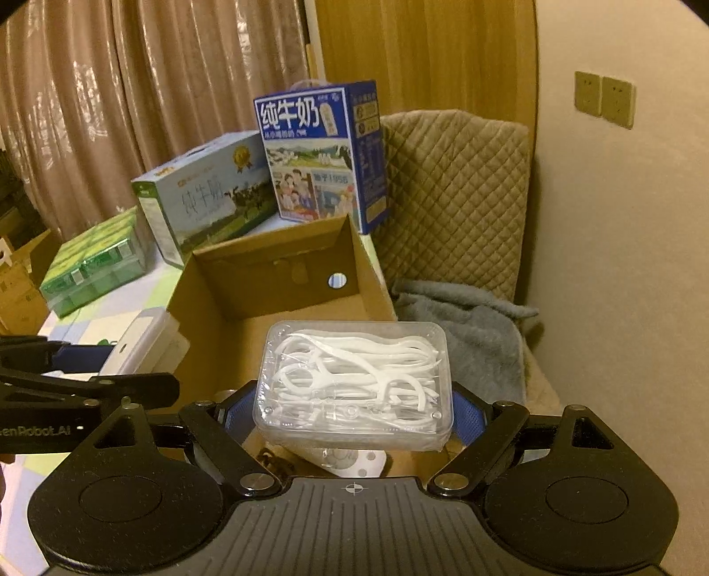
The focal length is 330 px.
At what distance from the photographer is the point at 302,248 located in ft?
1.347

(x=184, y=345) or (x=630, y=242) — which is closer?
(x=184, y=345)

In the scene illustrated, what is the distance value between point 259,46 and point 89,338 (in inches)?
50.83

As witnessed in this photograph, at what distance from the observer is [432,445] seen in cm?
11.1

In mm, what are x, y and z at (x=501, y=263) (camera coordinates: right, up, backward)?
(371, 108, -773)

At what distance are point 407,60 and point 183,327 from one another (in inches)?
25.05

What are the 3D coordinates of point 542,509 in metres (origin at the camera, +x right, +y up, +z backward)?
(0.034, -0.036, -0.044)

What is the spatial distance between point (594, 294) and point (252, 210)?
773mm

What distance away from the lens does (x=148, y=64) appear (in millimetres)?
965

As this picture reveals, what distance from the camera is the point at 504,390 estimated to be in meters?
0.631

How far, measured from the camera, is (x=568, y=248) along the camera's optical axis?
65.5 cm

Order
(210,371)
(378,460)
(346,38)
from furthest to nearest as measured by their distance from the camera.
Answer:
(346,38), (210,371), (378,460)

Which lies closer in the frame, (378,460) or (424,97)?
(378,460)

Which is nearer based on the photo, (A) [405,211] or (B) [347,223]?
(B) [347,223]

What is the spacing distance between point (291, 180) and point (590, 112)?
2.075ft

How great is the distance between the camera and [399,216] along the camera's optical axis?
687mm

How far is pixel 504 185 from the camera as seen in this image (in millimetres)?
661

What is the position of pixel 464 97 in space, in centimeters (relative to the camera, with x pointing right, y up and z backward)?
(24.2, 45.9, -59.3)

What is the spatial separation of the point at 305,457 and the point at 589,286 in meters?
0.680

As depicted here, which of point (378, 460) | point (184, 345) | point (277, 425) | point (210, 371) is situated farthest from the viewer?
point (210, 371)

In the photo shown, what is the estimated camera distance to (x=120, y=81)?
965 millimetres

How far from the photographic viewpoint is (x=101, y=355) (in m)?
0.172

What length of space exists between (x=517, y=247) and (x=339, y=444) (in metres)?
0.782
